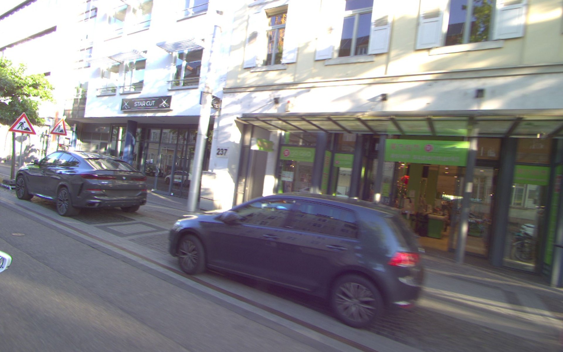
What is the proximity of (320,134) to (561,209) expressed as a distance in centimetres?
590

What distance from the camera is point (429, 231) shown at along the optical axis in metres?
11.8

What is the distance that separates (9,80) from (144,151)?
605 cm

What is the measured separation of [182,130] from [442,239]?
12890 mm

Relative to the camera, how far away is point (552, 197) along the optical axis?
22.2 ft

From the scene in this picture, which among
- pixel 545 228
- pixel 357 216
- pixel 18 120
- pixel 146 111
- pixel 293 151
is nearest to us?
pixel 357 216

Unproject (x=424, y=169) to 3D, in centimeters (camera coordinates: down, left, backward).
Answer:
(-65, -646, -1320)

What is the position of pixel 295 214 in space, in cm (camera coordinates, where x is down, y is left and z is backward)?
(41, -17, -399)

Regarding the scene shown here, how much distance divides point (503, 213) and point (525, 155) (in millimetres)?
3859

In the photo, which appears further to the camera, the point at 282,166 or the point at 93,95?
the point at 93,95

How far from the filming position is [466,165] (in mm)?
7265

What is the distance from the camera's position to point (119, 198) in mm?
7769

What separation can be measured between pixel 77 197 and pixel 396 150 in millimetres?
8525

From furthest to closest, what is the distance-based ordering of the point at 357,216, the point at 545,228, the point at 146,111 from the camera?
the point at 146,111 > the point at 545,228 > the point at 357,216

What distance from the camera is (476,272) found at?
6664 millimetres

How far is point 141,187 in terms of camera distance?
8.34 meters

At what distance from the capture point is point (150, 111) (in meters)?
13.7

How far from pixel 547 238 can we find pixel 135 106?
16.0 meters

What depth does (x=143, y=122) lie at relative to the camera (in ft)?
52.0

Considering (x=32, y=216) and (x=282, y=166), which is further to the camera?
(x=282, y=166)

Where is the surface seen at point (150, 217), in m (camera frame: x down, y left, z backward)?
(0.98, 3.95, -8.67)

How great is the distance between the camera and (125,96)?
1494cm

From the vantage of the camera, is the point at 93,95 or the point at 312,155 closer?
the point at 312,155
